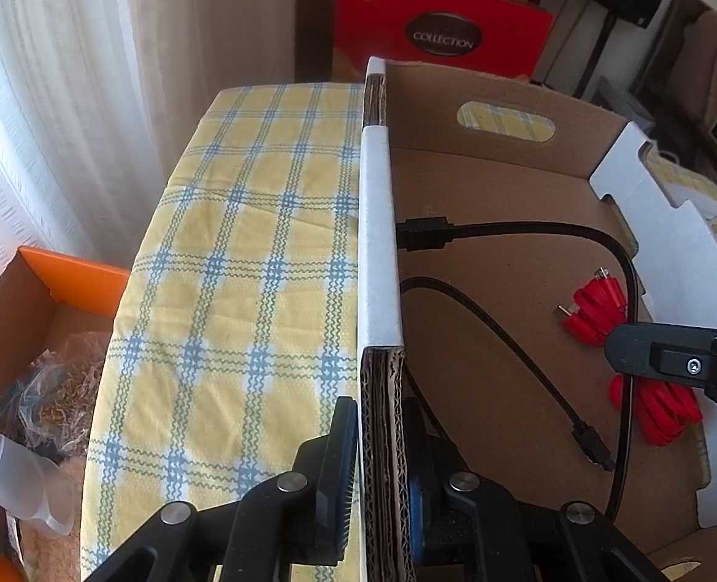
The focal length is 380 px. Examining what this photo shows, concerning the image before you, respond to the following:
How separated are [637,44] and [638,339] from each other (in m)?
1.165

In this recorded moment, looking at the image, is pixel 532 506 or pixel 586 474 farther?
pixel 586 474

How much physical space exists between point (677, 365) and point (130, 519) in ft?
0.669

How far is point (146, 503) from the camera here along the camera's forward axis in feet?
0.364

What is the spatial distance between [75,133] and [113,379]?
23.9cm

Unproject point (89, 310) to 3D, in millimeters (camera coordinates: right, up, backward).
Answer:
(-248, -14, -285)

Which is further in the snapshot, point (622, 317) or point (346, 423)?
point (622, 317)

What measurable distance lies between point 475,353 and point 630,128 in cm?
19.4

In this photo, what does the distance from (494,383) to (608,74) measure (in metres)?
1.160

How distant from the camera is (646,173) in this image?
17.8 centimetres

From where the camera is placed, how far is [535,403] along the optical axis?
14.0 cm

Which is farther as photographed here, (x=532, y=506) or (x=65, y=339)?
(x=65, y=339)

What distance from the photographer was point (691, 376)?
3.35 inches

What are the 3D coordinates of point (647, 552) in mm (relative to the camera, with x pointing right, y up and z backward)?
(128, -115, -100)

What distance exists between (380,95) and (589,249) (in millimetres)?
148

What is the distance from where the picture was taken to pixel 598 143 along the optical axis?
0.686ft

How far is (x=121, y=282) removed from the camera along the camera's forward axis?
0.233 m

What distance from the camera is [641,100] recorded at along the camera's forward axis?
747mm

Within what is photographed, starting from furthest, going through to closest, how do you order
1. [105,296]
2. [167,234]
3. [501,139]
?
[105,296]
[501,139]
[167,234]

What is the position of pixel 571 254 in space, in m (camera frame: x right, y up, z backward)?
(0.120, 0.022, -0.191)

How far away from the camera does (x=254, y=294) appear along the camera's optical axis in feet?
0.539

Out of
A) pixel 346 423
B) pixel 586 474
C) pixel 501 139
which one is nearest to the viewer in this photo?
pixel 346 423

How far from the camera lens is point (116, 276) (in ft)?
0.751
